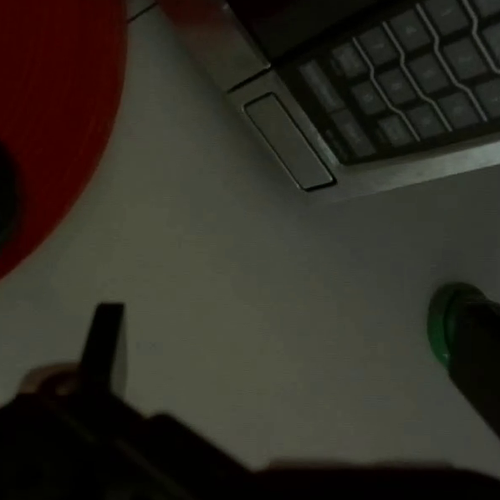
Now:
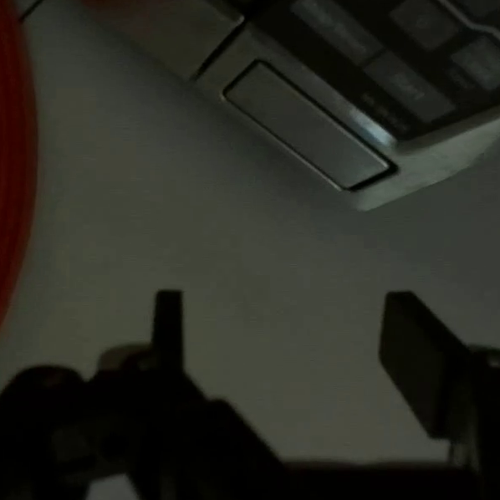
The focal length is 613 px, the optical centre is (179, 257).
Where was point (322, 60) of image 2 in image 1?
[308, 103]
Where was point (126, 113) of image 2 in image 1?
[177, 101]
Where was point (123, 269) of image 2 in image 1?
[150, 199]
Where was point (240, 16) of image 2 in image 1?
[268, 63]
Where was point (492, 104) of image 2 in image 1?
[395, 155]
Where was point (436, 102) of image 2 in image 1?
[366, 146]
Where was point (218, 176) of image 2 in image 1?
[224, 160]
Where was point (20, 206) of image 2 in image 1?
[99, 140]
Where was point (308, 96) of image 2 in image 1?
[295, 123]
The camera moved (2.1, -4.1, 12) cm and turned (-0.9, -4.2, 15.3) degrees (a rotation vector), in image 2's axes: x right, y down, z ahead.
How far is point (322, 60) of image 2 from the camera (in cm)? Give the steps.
In image 1: (308, 103)
Lens distortion: small
Without the rotation = (308, 103) rotated by (0.9, 4.2, -15.3) degrees = (308, 55)
Disparity in x = 308 - 322 = -14 px
Pixels from centre = 308 - 179 = 129 px
Depth = (focal length × move right - pixels from centre × move ahead) / disparity = (613 × 2.1 - 129 × 12) / (-14) = (1287.3 - 1548) / (-14) = -260.7 / (-14) = 18.6 cm
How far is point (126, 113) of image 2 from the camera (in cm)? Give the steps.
In image 1: (177, 101)
Lens distortion: small
Without the rotation = (177, 101) rotated by (0.9, 4.2, -15.3) degrees = (179, 91)
Disparity in x = 179 - 126 = 53 px
Pixels from centre = 179 - 179 = 0 px
Depth = (focal length × move right - pixels from centre × move ahead) / disparity = (613 × 2.1 - 0 × 12) / 53 = (1287.3 - 0) / 53 = 1287.3 / 53 = 24.3 cm
